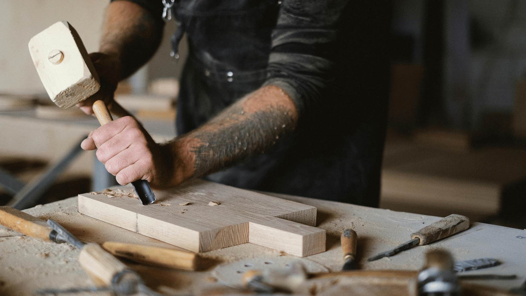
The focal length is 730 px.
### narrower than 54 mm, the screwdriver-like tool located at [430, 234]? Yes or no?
Yes.

